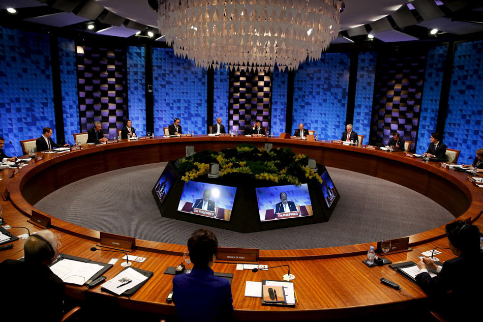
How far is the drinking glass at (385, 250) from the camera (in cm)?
281.8
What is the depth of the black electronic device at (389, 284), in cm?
242.2
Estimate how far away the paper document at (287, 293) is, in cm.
233.6
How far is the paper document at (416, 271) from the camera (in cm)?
260.2
